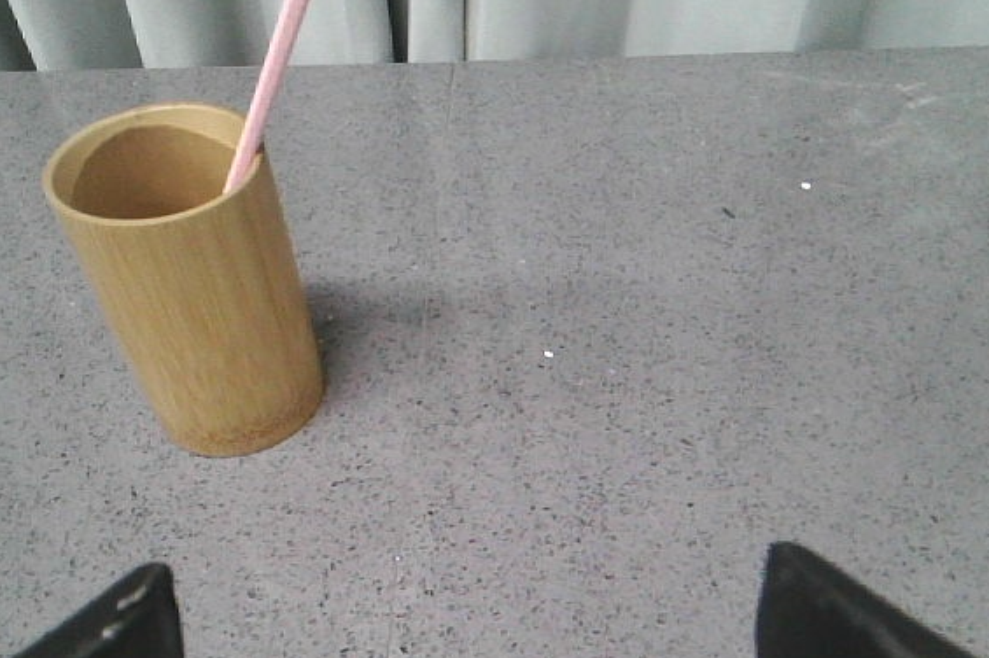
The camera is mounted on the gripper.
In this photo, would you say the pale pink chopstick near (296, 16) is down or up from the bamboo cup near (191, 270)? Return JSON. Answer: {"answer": "up"}
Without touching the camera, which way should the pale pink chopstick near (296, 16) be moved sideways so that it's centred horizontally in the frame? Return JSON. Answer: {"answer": "right"}
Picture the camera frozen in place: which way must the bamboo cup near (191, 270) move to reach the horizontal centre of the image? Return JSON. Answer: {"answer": "right"}
